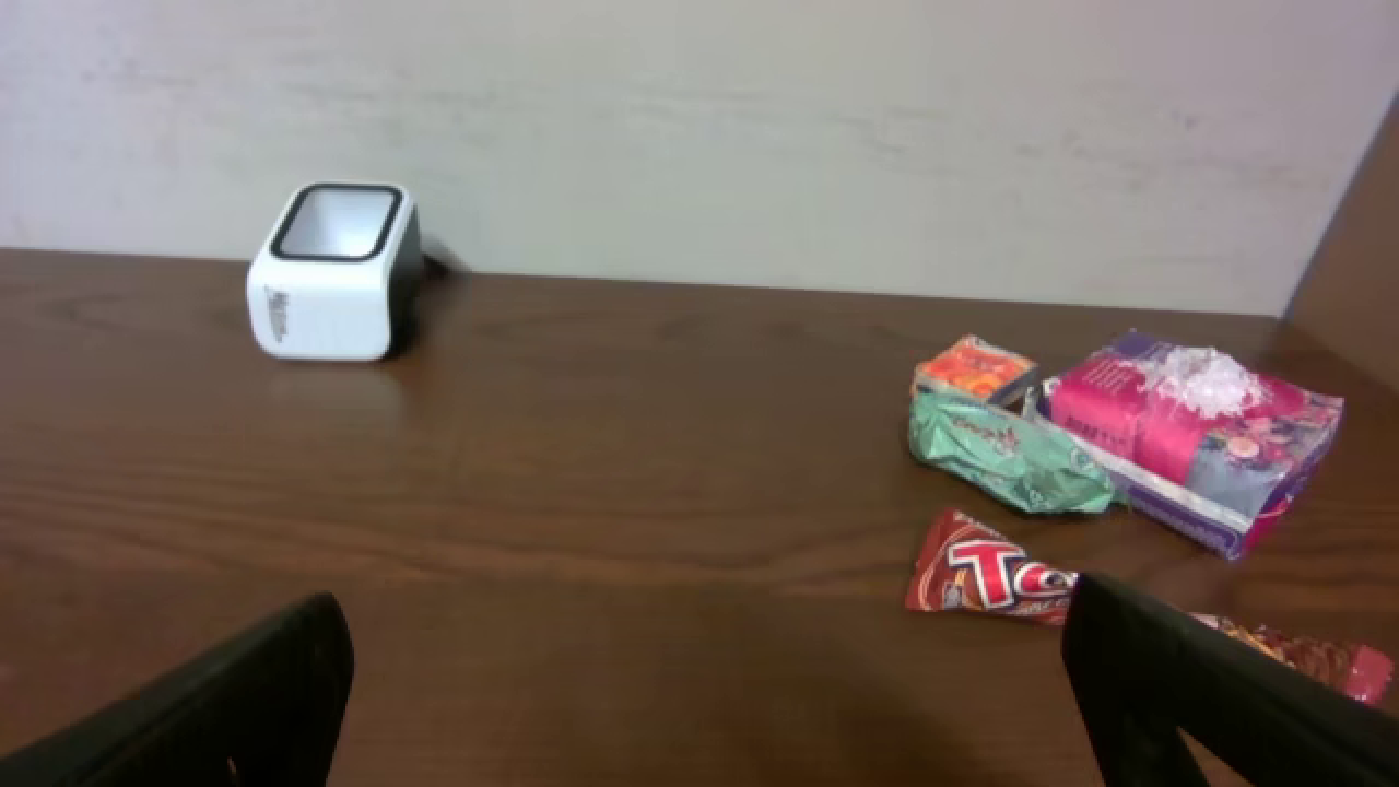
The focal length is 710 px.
Determine the physical width of the green packet.
A. 0.027 m
B. 0.047 m
=> B
which is deeper the red candy bar at (978, 576) or the green packet
A. the green packet
B. the red candy bar
=> A
